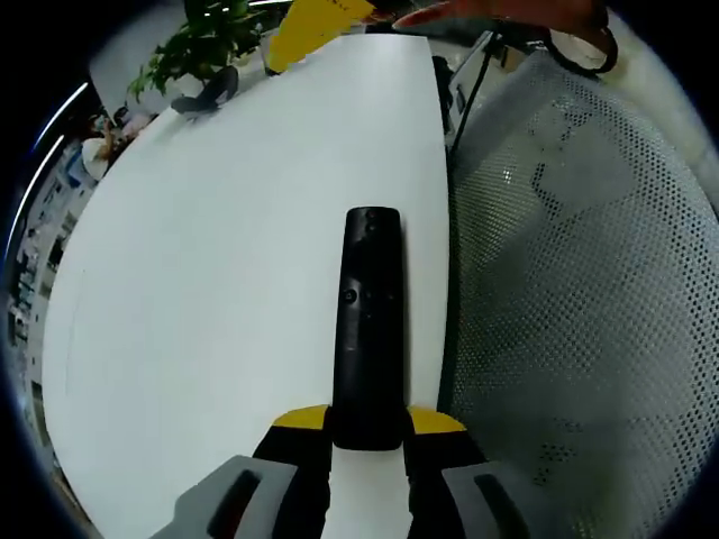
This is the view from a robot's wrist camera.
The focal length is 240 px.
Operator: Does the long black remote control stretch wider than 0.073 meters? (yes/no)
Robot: no
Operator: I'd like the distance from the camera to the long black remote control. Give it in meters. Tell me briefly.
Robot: Depth: 0.106 meters.
